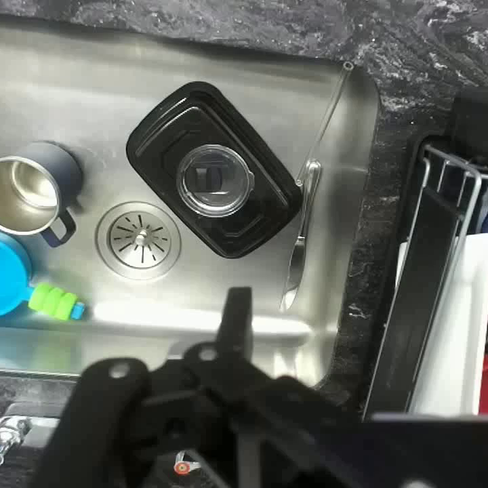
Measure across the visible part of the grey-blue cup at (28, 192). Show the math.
Physical size ~ 11.6 cm
Endpoints: (16, 234), (45, 141)
Size in the image = sqrt((45 - 16)**2 + (234 - 141)**2) = 97 px
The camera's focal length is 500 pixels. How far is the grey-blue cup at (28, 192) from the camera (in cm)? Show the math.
Depth = focal length * physical size / size in the image = 500 * 11.6 / 97 = 59.8 cm
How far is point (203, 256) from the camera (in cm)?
71.2
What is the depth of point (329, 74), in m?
0.608
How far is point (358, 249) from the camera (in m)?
0.563
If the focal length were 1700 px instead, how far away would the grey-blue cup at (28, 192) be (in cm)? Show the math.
Depth = focal length * physical size / size in the image = 1700 * 11.6 / 97 = 203.3 cm
